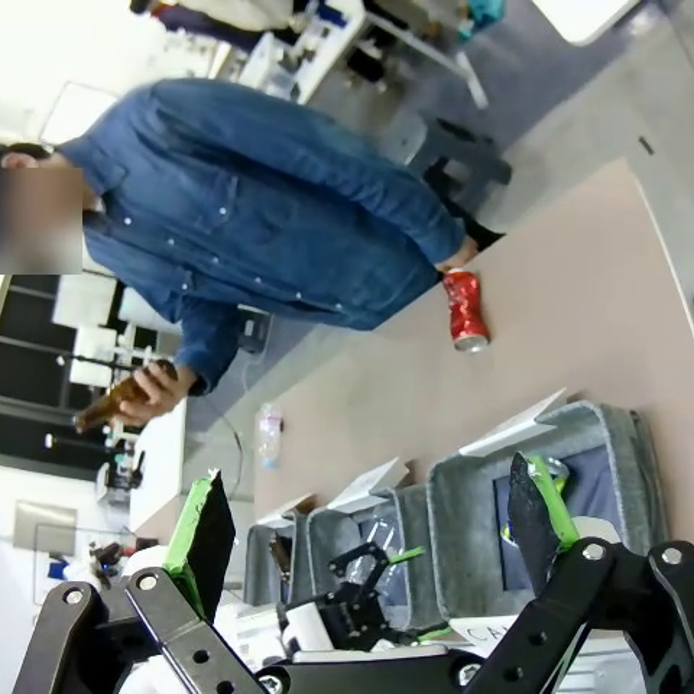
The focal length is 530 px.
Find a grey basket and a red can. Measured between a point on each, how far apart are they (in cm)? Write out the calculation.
Grey basket: at (460, 483), depth ~ 71.3 cm
Red can: at (467, 326), depth ~ 77.3 cm
Gap in the image plane ~ 22.4 cm
Depth gap = 77.3 - 71.3 = 6.0 cm
Total distance = sqrt(gap in the image plane**2 + depth gap**2) = sqrt(22.4**2 + 6.0**2) = 23.2 cm
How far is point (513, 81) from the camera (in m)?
2.030
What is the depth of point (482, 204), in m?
2.102
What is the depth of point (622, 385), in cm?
57.4
